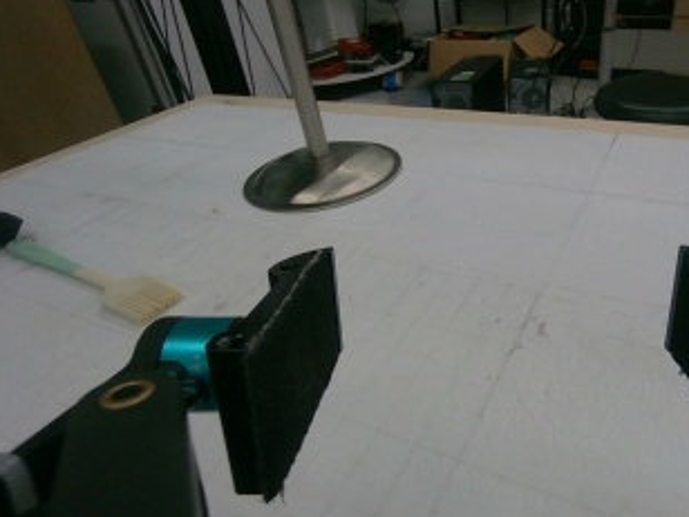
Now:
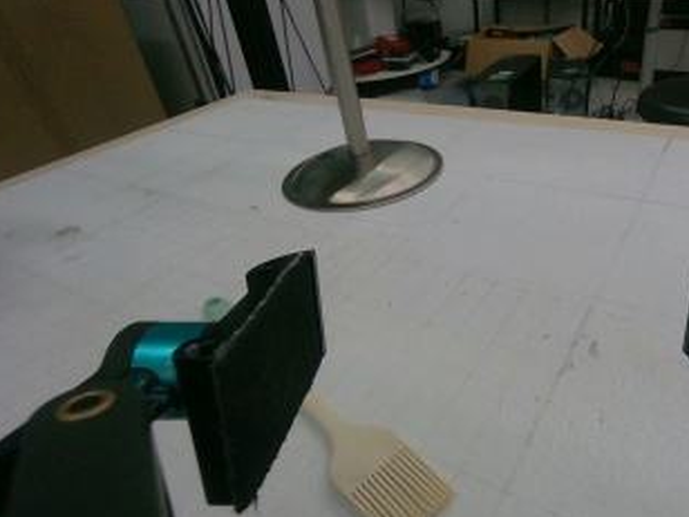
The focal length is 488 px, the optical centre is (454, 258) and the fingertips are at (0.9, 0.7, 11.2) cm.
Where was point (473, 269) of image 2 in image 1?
[429, 262]
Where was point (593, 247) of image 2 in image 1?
[543, 237]
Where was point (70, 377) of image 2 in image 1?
[30, 382]
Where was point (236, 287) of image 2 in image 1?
[200, 288]
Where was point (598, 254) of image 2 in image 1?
[547, 243]
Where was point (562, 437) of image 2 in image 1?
[511, 410]
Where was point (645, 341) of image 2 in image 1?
[589, 320]
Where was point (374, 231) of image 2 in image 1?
[335, 230]
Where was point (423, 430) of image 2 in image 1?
[383, 411]
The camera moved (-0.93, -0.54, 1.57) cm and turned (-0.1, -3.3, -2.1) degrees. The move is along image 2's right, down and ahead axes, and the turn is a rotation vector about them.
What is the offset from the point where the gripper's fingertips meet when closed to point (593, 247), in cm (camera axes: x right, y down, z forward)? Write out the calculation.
Match in image 1: (543, 237)
Lens distortion: small
Corrected for the turn = (543, 237) rotated by (0.1, 3.3, 2.1) degrees = (573, 240)
Shift in x = 573 - 593 = -20 px
Pixels from centre = 573 - 454 = 119 px
Depth = (focal length * move right - pixels from centre * move ahead) / shift = (488 * (-0.93) - 119 * 1.57) / (-20) = (-453.84 - 186.83) / (-20) = -640.67 / (-20) = 32.0 cm
Right of the camera = (x - centre x) * depth / focal length = (593 - 454) * 32.0 / 488 = 9.1 cm
Down from the camera = (y - centre y) * depth / focal length = (247 - 258) * 32.0 / 488 = -0.7 cm
From the fingertips = (right, down, depth) - fingertips = (9.1, -0.7, 32.0) - (0.9, 0.7, 11.2) = (8.2, -1.4, 20.8) cm
Between the fingers? no
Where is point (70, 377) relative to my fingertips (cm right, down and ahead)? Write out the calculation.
Match in image 1: (30, 382)
Lens distortion: small
Corrected for the turn = (30, 382) rotated by (0.1, 3.3, 2.1) degrees = (73, 361)
Shift in y = 361 - 377 = -16 px
Pixels from centre = 361 - 258 = 103 px
Depth = (focal length * move down - pixels from centre * move ahead) / shift = (488 * (-0.54) - 103 * 1.57) / (-16) = (-263.52 - 161.71) / (-16) = -425.23 / (-16) = 26.6 cm
Right of the camera: about -21.2 cm
Down from the camera: about 6.5 cm
From the fingertips = (right, down, depth) - fingertips = (-21.2, 6.5, 26.6) - (0.9, 0.7, 11.2) = (-22.1, 5.8, 15.4) cm
Between the fingers? no
